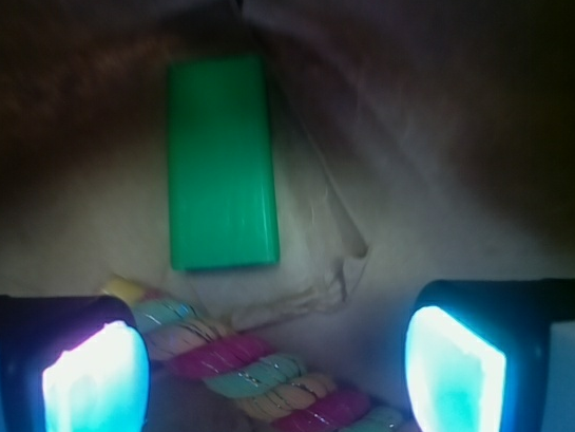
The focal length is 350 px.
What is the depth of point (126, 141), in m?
0.115
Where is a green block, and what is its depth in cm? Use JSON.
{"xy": [222, 176], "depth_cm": 9.7}
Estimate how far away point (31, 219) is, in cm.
11.3
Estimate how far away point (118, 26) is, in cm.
10.0
